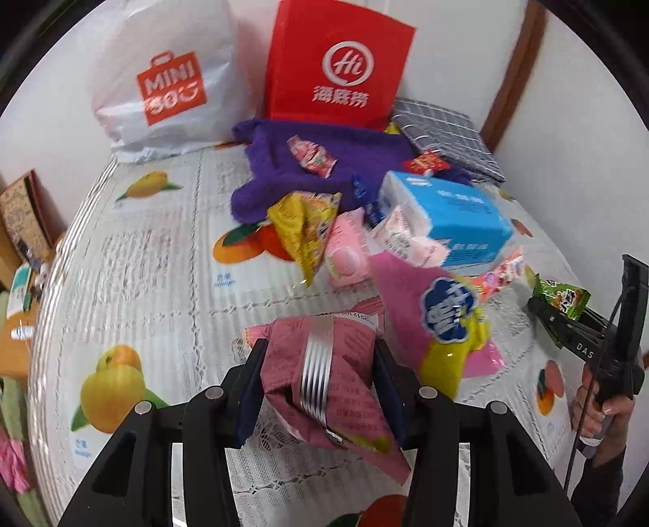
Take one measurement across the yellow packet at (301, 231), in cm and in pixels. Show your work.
True size ≈ 4.4 cm
Edges: (273, 223), (327, 240)
Apparent size = √((327 − 273)² + (240 − 223)²) = 57 px
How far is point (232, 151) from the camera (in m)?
0.314
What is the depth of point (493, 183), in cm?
49.0
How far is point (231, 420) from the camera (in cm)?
6.4
